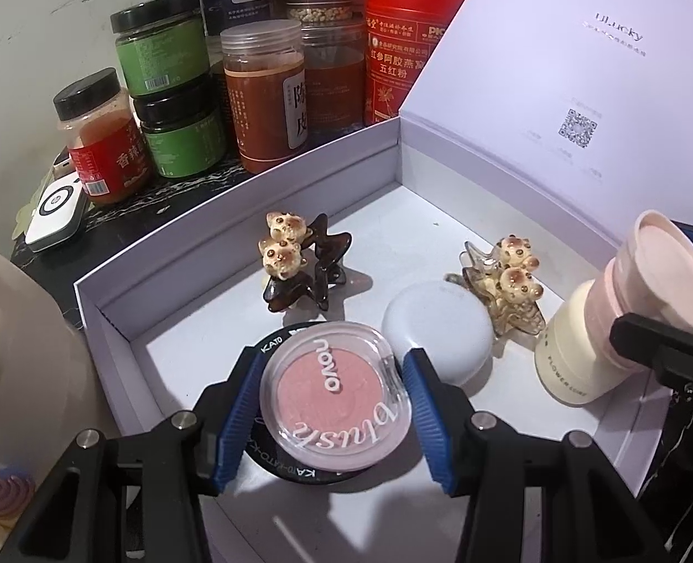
Weighing the black compact located at (290, 468) against the white round compact located at (436, 335) for camera distance, the nearer is the black compact.
Weighing the red tin located at (401, 47) against the open white box located at (86, 297) for camera distance, the nearer is the open white box.
Weighing point (257, 229) against the pink blush compact located at (334, 396) for camera distance, the nearer is the pink blush compact located at (334, 396).
Weighing point (103, 66) against point (564, 375) for camera distance, the nearer is point (564, 375).
Weighing point (411, 193) against point (566, 315) for camera distance, the nearer is point (566, 315).
The distance between the lens and the box lid located at (594, 76) is 13 cm.
From the lens, point (521, 266) is about 15 cm away.
